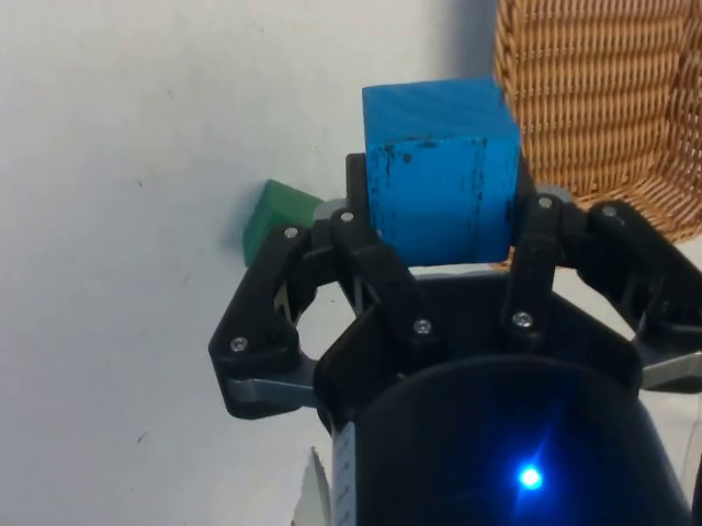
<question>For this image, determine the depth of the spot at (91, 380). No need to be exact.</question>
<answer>approximately 55 cm</answer>
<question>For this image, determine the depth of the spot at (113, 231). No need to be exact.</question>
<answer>approximately 48 cm</answer>
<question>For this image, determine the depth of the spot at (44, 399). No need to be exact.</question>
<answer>approximately 55 cm</answer>
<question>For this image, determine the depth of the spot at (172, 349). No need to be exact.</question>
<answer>approximately 55 cm</answer>
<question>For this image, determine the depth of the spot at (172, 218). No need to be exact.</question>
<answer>approximately 49 cm</answer>
